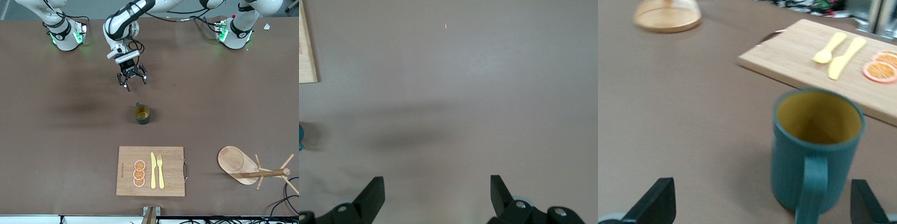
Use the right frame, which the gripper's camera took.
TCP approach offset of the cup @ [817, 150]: 6.9 centimeters.
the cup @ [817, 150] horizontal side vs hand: Right.
